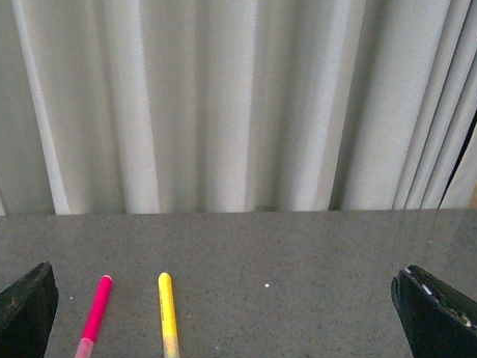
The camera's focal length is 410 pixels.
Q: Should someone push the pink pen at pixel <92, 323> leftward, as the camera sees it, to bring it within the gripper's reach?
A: No
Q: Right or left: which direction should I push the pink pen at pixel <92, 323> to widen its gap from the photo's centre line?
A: Left
